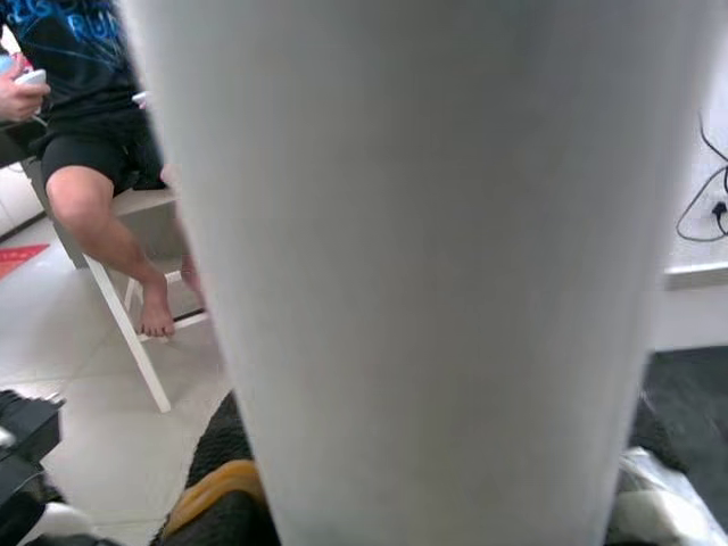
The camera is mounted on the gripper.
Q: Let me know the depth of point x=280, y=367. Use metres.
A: 0.053 m
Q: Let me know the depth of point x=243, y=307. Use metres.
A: 0.052 m
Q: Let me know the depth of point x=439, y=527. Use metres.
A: 0.060 m
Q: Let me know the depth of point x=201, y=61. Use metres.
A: 0.043 m
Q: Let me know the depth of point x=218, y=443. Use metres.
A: 0.072 m
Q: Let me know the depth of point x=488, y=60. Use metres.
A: 0.039 m
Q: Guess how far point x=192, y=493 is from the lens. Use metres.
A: 0.065 m
